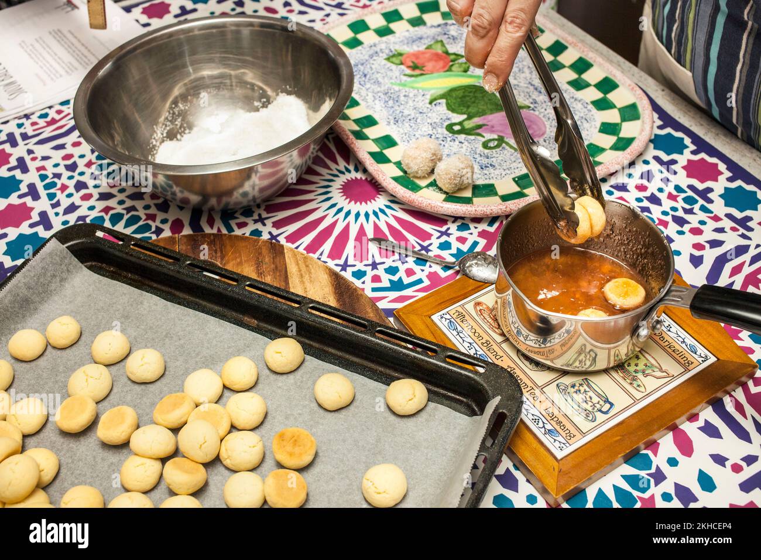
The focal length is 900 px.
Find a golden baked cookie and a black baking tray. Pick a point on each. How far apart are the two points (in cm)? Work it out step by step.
Golden baked cookie: pixel (153, 442), depth ~ 71.5 cm
Black baking tray: pixel (314, 331), depth ~ 77.8 cm
Offset across the image ~ 14.9 cm
Depth offset = 77.8 - 71.5 = 6.3 cm
Distance = sqrt(offset across the image**2 + depth offset**2) = sqrt(14.9**2 + 6.3**2) = 16.2 cm
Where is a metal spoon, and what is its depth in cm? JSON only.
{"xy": [466, 264], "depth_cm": 84.5}
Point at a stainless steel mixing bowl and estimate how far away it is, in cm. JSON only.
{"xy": [206, 84], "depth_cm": 101.8}
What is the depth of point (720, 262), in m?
0.863
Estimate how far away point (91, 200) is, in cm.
95.6
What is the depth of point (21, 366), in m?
0.772
